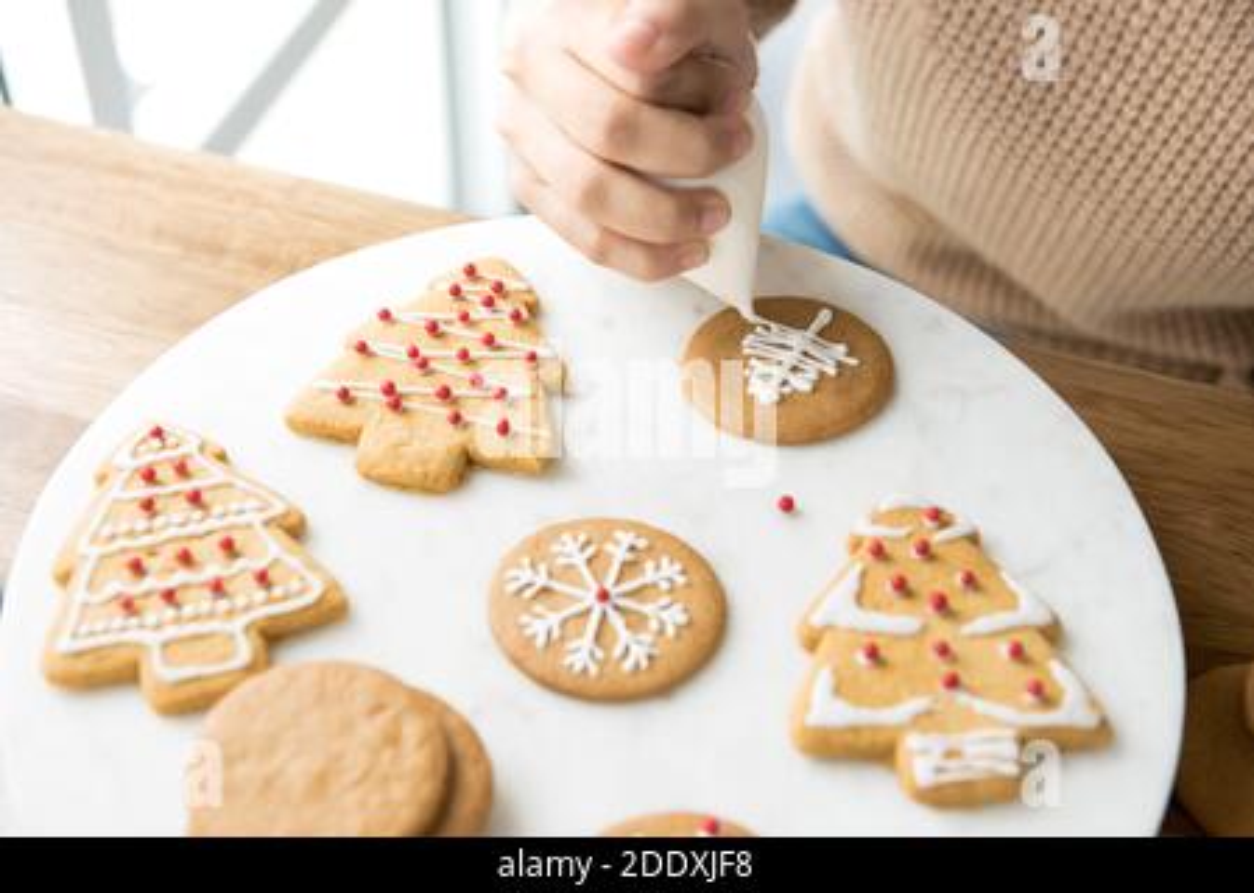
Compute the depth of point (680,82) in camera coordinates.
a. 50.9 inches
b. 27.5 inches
b
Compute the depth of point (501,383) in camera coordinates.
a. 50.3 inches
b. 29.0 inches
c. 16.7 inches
b
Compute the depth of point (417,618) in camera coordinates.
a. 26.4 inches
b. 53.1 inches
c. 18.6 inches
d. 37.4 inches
a
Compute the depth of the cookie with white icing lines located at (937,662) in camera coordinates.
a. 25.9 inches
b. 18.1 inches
a
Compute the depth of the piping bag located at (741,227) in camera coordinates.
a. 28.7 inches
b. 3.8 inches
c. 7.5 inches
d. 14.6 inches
a
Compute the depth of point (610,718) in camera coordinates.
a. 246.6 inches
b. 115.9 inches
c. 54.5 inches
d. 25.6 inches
d
